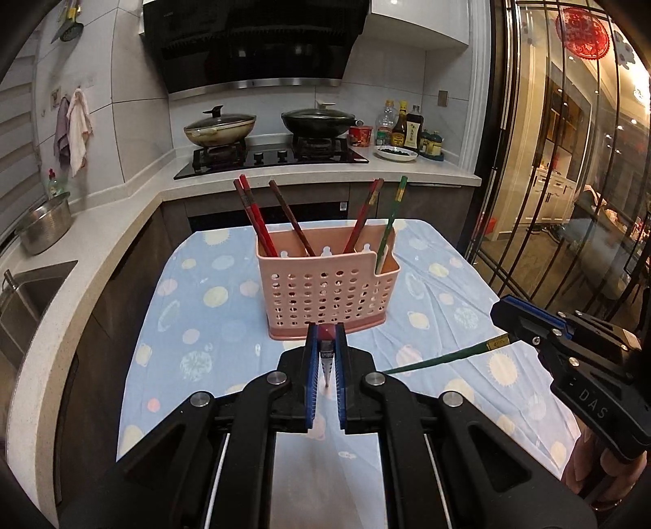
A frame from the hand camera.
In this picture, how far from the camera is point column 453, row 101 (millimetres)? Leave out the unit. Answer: 978
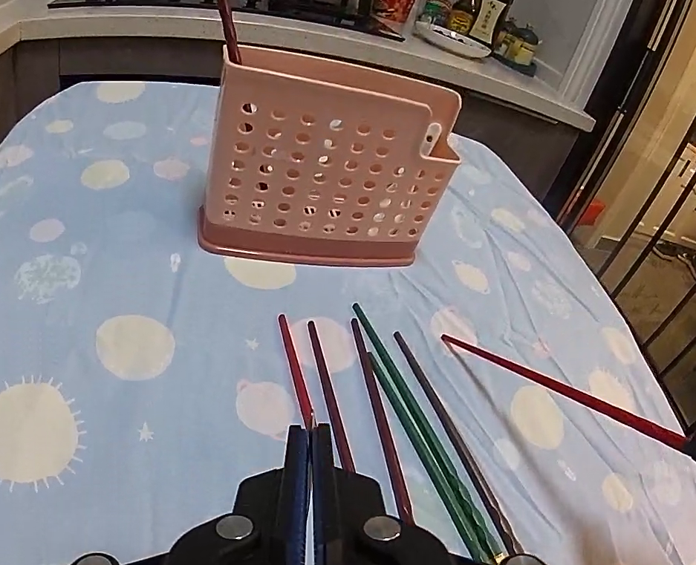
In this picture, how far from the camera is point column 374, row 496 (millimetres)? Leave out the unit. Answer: 84
